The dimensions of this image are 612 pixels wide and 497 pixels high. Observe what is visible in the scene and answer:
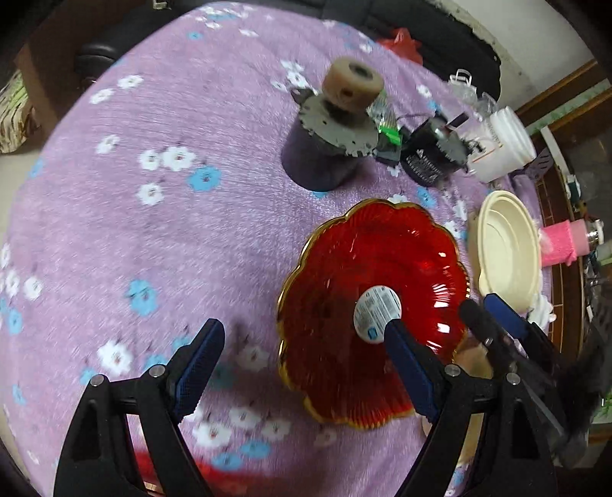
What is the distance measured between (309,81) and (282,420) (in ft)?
1.03

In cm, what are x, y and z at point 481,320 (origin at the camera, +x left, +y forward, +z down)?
(-12.2, 12.5, 4.4)

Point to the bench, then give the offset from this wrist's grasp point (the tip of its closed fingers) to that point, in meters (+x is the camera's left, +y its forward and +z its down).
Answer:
(153, 229), offset (0.101, 0.002, -0.053)

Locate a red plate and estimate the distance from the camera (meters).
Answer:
(367, 267), 0.165 meters

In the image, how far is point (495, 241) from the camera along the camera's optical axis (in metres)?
0.24

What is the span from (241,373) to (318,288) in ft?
0.25

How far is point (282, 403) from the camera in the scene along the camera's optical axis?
139mm

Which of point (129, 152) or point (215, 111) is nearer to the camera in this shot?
point (129, 152)

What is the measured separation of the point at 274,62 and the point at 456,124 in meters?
0.20

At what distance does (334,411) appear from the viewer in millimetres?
131

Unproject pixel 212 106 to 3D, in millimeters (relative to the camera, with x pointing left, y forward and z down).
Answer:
(81, 162, -131)

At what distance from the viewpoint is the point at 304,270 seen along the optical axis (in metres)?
0.13

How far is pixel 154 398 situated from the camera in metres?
0.06

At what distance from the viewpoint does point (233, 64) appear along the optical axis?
177 mm

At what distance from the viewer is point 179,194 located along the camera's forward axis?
14.3cm

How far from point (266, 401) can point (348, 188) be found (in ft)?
0.57

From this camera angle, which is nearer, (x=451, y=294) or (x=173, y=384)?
(x=173, y=384)

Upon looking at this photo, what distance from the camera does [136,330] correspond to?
0.12 m

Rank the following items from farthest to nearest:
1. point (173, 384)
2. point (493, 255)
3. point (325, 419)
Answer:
1. point (493, 255)
2. point (325, 419)
3. point (173, 384)
